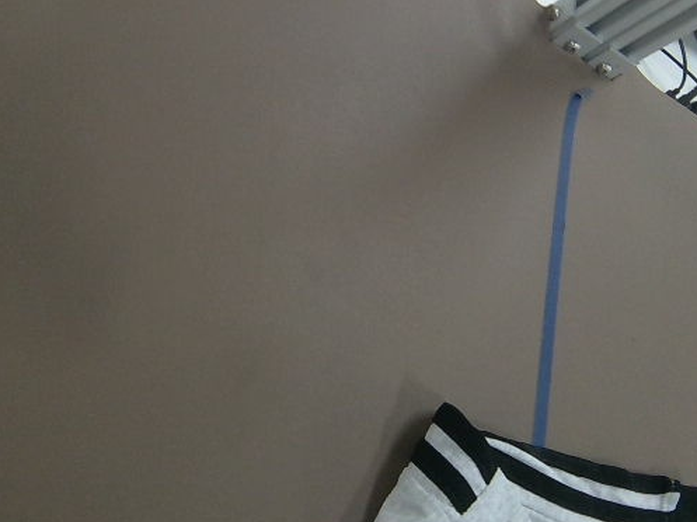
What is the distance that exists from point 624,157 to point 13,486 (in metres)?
0.428

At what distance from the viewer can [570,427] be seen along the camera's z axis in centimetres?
38.1

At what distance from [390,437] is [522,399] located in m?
0.091

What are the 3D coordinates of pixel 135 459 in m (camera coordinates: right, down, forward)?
(-0.084, 0.078, 0.256)

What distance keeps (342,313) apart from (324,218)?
1.94 inches

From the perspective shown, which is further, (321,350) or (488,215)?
(488,215)

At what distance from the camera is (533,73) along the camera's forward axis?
1.455 ft

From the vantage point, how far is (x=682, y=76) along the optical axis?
72.9 cm

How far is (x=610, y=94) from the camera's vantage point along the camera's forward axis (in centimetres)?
48.1

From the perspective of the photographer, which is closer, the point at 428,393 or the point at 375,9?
the point at 428,393

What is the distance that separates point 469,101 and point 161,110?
0.639 ft

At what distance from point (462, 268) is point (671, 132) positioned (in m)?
0.258

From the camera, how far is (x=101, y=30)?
29.5cm

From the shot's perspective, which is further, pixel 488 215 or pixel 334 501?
pixel 488 215

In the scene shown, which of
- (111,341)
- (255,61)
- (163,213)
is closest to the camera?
(111,341)

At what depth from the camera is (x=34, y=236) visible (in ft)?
0.853

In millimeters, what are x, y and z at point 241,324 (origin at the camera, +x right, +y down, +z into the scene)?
(-48, 29, 292)

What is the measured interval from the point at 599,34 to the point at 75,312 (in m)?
0.375

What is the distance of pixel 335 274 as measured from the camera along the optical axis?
1.062 ft

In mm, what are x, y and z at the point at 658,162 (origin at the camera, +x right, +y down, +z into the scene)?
(232, -74, 492)

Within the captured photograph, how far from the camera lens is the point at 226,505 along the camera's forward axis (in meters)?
0.270

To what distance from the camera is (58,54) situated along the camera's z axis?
0.927ft

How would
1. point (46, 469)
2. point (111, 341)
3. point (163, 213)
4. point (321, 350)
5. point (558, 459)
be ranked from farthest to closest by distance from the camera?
point (558, 459)
point (321, 350)
point (163, 213)
point (111, 341)
point (46, 469)
